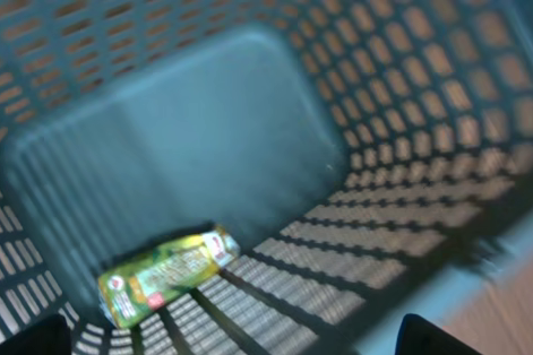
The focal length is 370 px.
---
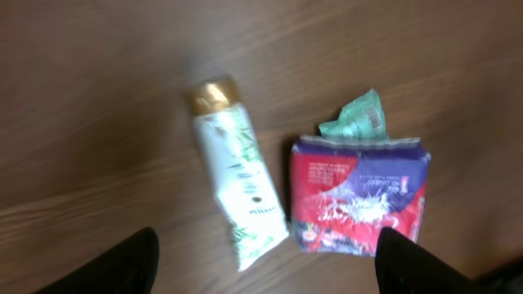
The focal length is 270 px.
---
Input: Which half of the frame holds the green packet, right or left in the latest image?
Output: right
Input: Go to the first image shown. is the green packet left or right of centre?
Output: left
